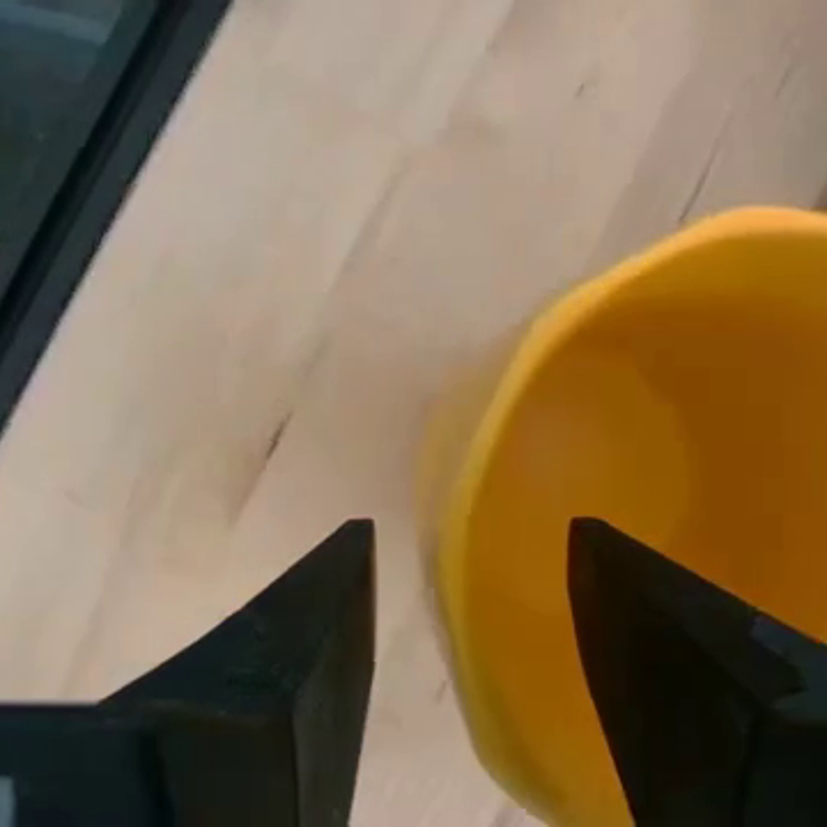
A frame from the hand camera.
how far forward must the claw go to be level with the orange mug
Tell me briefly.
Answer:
0.032 metres from the fingertips.
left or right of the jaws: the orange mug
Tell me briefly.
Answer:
Right, as far as I can tell.
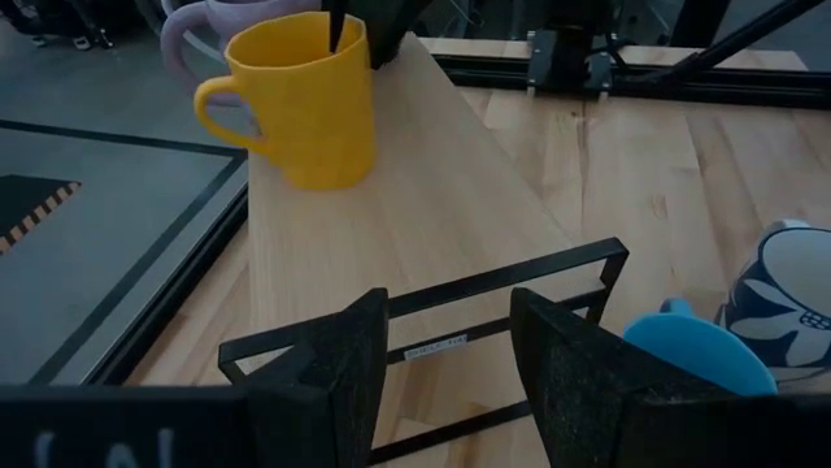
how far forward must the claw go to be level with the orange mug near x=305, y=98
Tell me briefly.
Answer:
0.161 metres from the fingertips.
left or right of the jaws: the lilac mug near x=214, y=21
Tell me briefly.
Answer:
Left, as far as I can tell.
